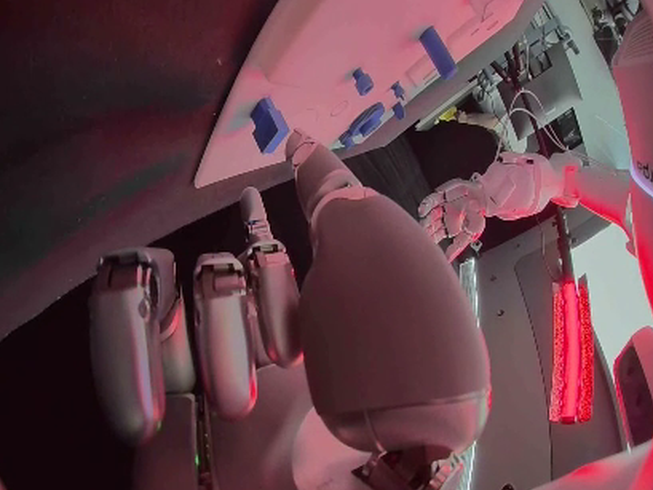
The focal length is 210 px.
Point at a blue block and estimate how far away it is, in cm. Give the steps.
Location: (270, 130)
Opposite edges: (253, 132), (283, 117)
Size in pixels = √((283 − 253)² + (132 − 117)²) = 34 px
True size ≈ 2.1 cm
Distance = focal length × true size / size in pixels = 210 × 2.1 / 34 = 13.0 cm
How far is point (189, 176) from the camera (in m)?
0.159
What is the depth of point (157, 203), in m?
0.157
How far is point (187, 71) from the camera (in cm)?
8.1
